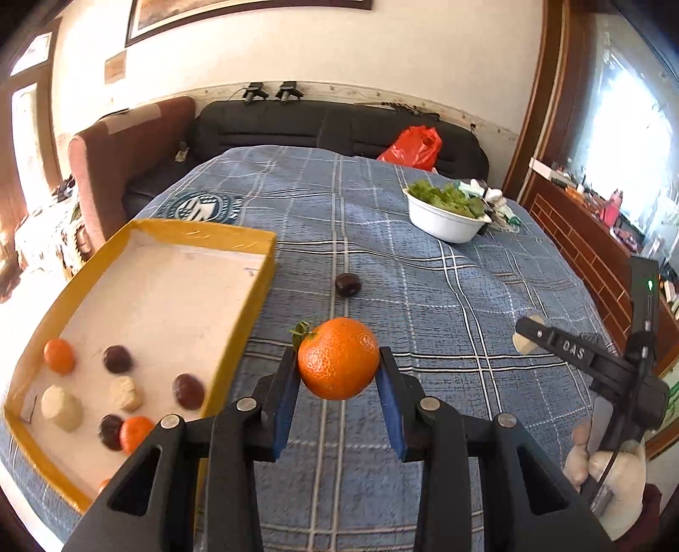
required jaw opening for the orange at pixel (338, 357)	35 millimetres
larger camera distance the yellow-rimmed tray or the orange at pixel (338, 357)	the yellow-rimmed tray
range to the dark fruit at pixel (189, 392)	156 millimetres
